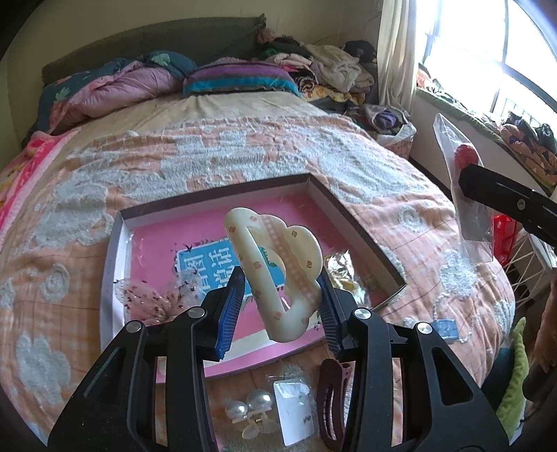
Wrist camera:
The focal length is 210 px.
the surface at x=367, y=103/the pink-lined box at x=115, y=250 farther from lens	the surface at x=367, y=103
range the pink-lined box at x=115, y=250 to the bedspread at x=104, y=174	26.8 cm
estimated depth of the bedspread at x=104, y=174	34.5 cm
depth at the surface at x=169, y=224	27.2 cm
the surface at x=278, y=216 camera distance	30.2 cm
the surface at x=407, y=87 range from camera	122.3 cm
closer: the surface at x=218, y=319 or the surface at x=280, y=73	the surface at x=218, y=319
